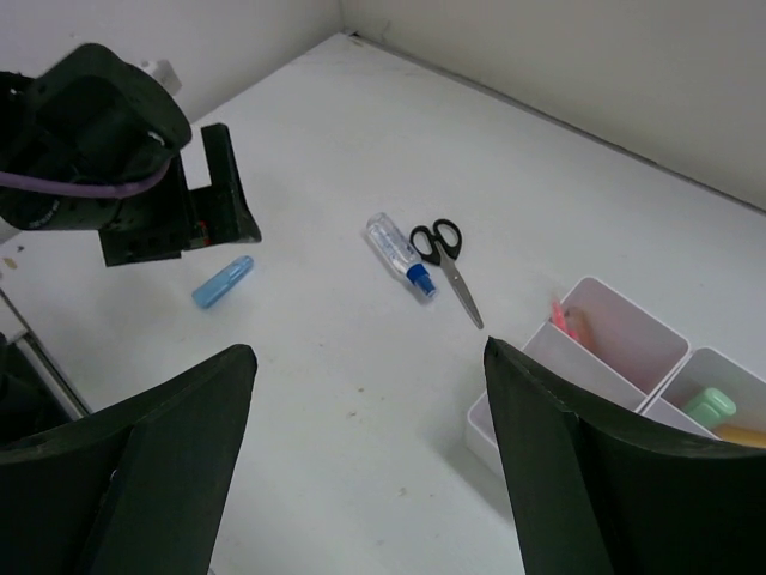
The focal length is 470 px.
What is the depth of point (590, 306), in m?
0.406
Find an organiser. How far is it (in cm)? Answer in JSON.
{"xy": [634, 362], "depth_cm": 40.4}
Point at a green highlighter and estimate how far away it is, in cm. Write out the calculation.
Position in the image: (711, 407)
Edge pixels: (697, 422), (725, 394)
Size in pixels = √((725 − 697)² + (422 − 394)²) = 40 px
True size ≈ 2.7 cm
Distance from the camera = focal length × true size ÷ size in pixels = 470 × 2.7 ÷ 40 = 31.7 cm
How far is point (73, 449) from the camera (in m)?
0.069
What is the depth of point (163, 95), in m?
0.298
